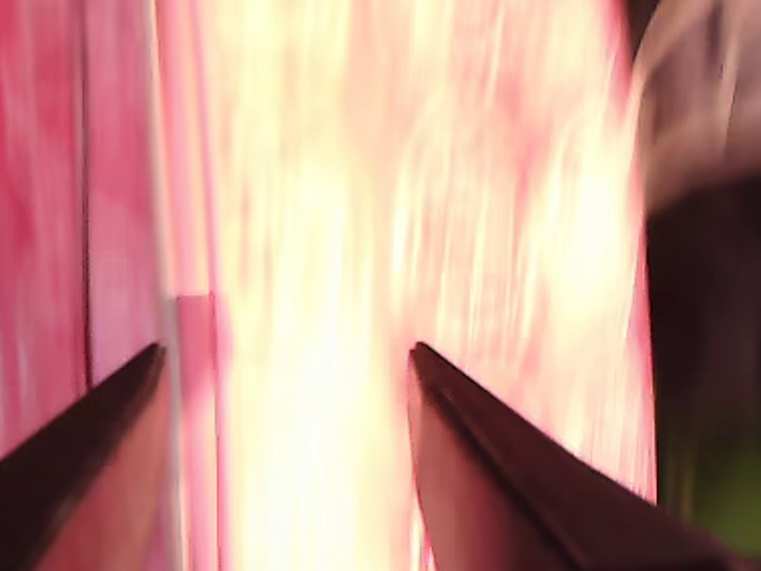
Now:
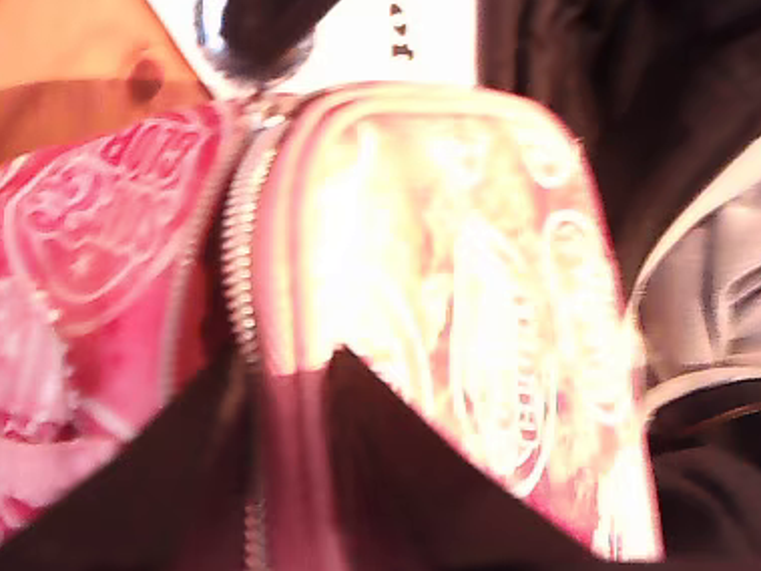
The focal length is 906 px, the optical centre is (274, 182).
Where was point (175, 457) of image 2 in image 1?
on the gripper
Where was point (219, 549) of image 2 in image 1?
on the gripper
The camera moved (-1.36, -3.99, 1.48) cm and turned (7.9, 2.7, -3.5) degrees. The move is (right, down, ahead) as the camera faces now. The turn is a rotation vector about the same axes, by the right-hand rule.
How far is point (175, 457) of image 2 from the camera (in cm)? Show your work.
In image 1: it moves with the camera, so can't triangulate
Depth ≈ 9.6 cm
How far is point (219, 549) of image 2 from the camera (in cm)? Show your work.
In image 1: it moves with the camera, so can't triangulate
Depth ≈ 10.1 cm
